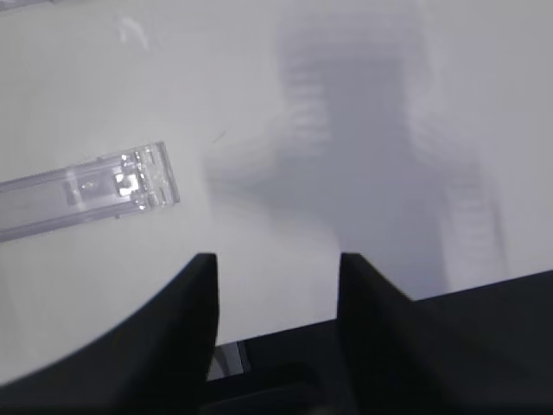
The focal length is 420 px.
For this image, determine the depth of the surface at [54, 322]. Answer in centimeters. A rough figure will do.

Somewhere near 26 cm.

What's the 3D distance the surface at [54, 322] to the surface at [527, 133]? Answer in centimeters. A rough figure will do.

Around 31 cm.

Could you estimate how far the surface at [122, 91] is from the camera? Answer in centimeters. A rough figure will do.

Estimated at 24 cm.

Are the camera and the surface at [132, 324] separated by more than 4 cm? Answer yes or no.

Yes.

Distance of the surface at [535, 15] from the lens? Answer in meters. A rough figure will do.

The surface at [535, 15] sits about 0.26 m away.

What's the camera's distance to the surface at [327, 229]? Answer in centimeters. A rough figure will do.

Maybe 26 cm.

